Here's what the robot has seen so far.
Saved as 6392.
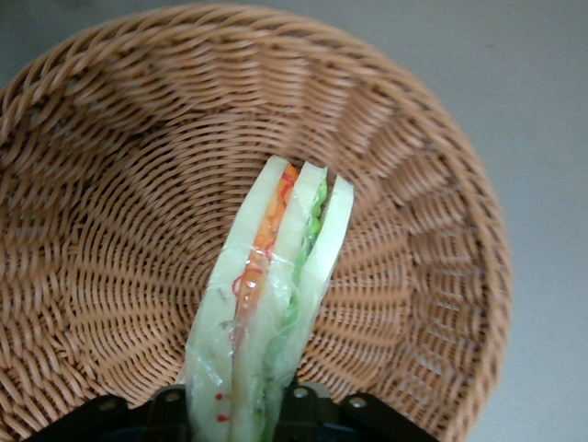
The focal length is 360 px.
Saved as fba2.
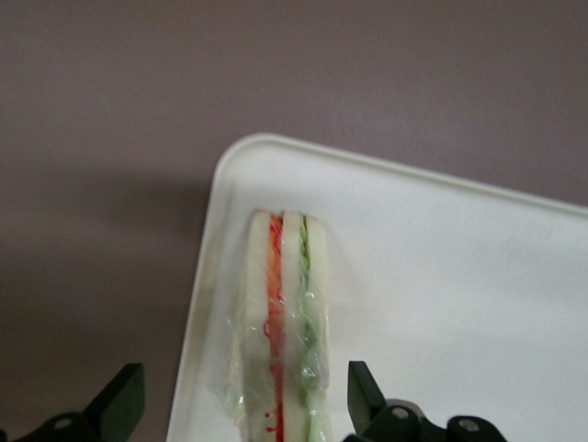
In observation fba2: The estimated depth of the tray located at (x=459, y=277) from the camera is 0.25m.
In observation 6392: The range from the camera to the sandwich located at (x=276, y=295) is 0.15m.
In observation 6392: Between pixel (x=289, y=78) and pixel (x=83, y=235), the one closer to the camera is pixel (x=289, y=78).
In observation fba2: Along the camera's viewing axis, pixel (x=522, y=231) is 0.25m out.
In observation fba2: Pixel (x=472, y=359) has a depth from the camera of 0.26m.
